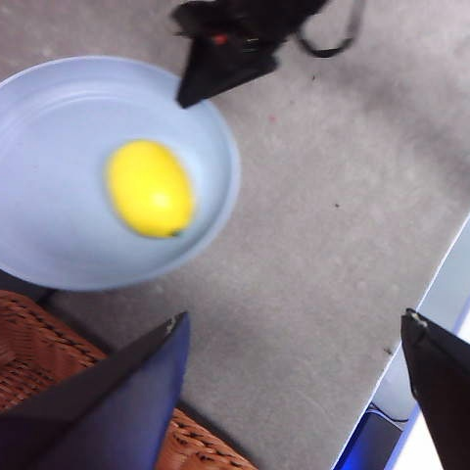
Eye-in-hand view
The plate seen at x=45, y=246 sideways from the fingers: how far (inches)? Positive means right. -> -8.7
how far to the wicker basket seen at x=16, y=357 from gripper tips in each direction
Give it in inches. Use signs: + is right and up and forward. -> -8.9, -5.8, +7.4
Would the hand remain short of the plate seen at x=45, y=246 following a 4 inches forward move along its axis? -> yes
